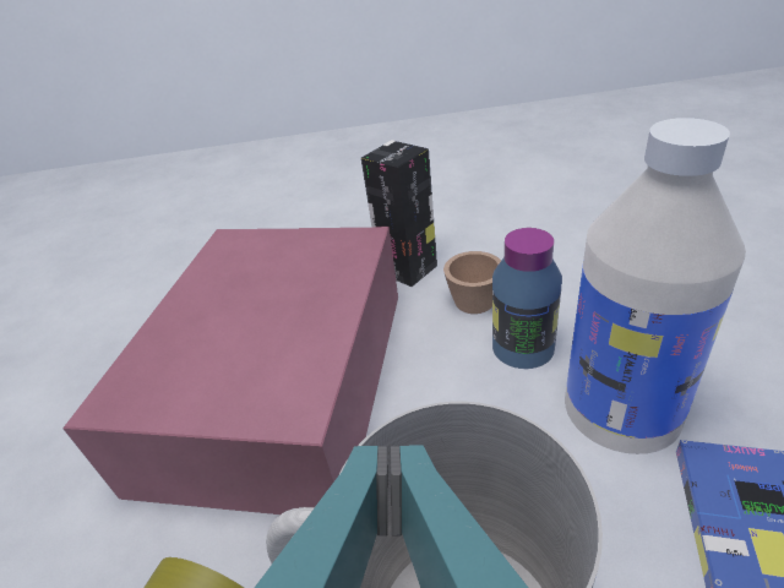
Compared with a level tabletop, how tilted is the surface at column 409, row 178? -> about 90°
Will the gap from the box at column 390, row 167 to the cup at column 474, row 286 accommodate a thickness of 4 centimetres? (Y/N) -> N
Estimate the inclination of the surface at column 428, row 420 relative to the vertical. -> about 0°
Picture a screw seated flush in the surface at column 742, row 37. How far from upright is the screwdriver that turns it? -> about 90°
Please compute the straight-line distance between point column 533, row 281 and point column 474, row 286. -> about 7 centimetres
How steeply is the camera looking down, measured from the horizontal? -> about 38°
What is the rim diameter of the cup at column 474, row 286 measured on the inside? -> about 4 centimetres
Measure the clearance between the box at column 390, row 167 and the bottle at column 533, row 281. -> about 9 centimetres
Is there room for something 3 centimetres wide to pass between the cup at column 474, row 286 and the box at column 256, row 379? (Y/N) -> Y
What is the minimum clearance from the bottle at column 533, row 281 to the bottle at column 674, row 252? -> about 2 centimetres
